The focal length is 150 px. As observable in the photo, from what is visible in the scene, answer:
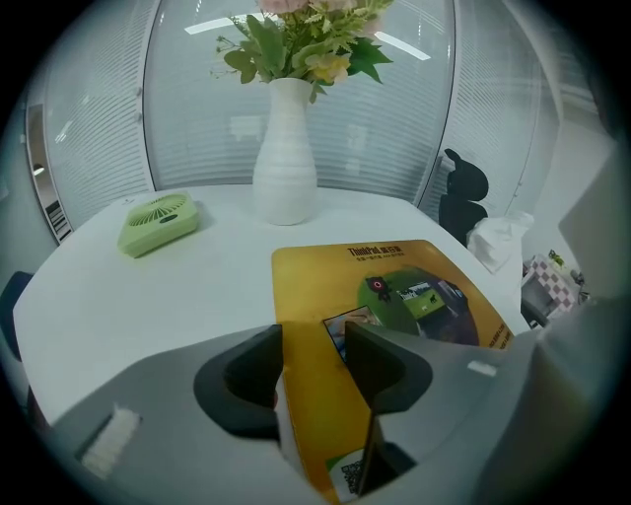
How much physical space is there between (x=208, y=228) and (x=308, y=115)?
0.405 metres

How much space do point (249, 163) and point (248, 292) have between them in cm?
42.9

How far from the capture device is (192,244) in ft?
0.559

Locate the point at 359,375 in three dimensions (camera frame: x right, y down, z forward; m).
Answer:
(0.027, 0.077, 0.075)

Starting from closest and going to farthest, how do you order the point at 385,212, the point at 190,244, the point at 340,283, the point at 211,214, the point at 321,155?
the point at 340,283, the point at 190,244, the point at 211,214, the point at 385,212, the point at 321,155

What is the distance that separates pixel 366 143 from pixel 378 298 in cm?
48.8

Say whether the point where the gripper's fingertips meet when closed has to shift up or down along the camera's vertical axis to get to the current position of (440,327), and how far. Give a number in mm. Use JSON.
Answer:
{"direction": "down", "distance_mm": 23}

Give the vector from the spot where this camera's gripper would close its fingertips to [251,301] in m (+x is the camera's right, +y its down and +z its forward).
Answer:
(-0.066, -0.008, 0.016)

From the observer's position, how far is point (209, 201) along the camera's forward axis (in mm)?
277

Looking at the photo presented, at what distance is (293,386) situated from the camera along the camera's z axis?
0.077 meters

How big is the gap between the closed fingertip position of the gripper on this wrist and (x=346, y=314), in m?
0.023

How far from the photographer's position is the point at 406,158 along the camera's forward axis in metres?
0.441

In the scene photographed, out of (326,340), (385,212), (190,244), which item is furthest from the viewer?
(385,212)

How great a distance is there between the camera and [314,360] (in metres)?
0.092

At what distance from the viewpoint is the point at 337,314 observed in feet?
0.403

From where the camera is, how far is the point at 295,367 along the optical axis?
0.286 feet

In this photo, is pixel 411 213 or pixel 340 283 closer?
pixel 340 283

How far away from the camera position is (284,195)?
190 millimetres

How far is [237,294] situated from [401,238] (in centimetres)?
26.7

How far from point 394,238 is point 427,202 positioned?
1.673 feet

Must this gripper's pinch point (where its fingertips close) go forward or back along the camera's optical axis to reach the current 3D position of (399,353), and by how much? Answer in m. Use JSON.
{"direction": "back", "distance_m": 0.058}

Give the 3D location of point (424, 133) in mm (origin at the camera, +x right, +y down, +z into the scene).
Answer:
(393, -429, 381)

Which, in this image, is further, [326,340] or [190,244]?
[190,244]

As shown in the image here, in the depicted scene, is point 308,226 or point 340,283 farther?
point 308,226

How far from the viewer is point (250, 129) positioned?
333mm

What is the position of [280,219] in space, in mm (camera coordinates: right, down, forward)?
(-53, -49, 217)

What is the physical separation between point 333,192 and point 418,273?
30.2cm
